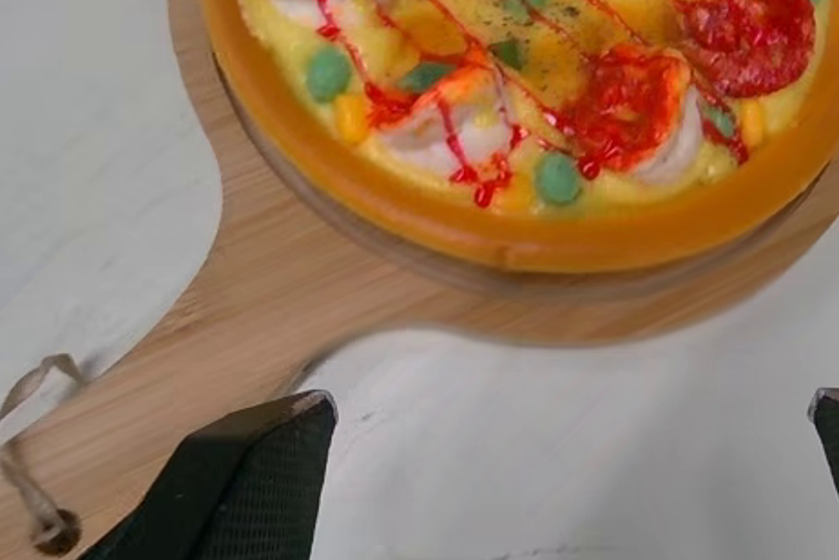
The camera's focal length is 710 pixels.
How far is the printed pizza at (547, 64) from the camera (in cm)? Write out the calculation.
Physical size ≈ 12.7 cm
Opposite edges: (276, 64), (818, 64)
Size in pixels = 818 - 276 = 542 px
Distance from the camera = focal length * physical size / size in pixels = 710 * 12.7 / 542 = 16.6 cm
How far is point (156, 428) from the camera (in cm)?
15.3
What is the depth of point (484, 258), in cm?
15.1
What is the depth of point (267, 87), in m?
0.153
